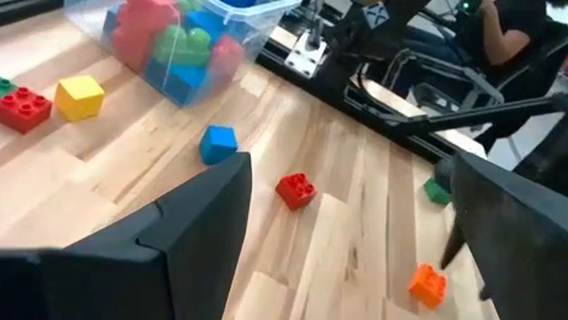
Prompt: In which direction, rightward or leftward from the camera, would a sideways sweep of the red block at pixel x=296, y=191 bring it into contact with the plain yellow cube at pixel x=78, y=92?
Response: Leftward

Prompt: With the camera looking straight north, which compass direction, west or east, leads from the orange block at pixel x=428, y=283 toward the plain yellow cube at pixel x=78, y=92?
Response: West

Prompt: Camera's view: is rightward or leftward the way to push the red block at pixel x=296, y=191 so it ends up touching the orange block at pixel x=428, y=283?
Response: Rightward

